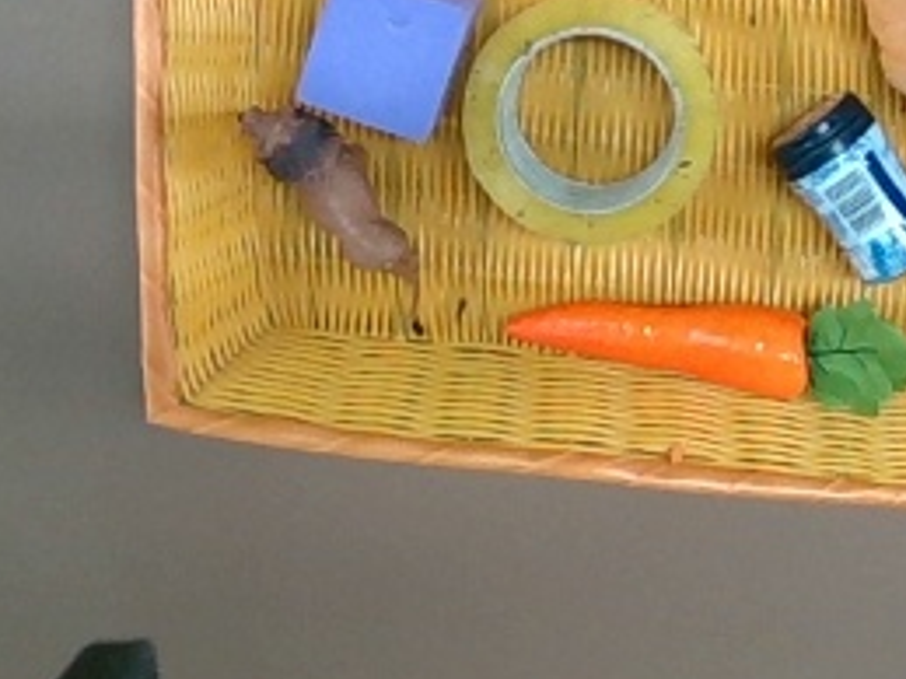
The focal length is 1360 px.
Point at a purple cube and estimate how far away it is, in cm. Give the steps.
Pixel: (390, 36)
Opposite edges: (321, 22), (456, 70)
Apparent size = √((456 - 321)² + (70 - 22)²) = 143 px
Real size ≈ 6.0 cm
Distance = focal length · real size / apparent size = 1360 · 6.0 / 143 = 57.1 cm
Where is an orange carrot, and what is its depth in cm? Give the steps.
Pixel: (750, 348)
Opposite edges: (562, 307), (805, 359)
Apparent size = √((805 - 562)² + (359 - 307)²) = 249 px
Real size ≈ 11.6 cm
Distance = focal length · real size / apparent size = 1360 · 11.6 / 249 = 63.4 cm
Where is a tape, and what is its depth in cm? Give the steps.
Pixel: (592, 211)
Opposite edges: (463, 119), (718, 119)
Apparent size = 718 - 463 = 255 px
Real size ≈ 11.0 cm
Distance = focal length · real size / apparent size = 1360 · 11.0 / 255 = 58.7 cm
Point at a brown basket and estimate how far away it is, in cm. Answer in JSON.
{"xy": [281, 348], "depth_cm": 63.9}
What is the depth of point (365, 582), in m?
0.67
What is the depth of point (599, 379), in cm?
63.6
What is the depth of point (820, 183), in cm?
59.5
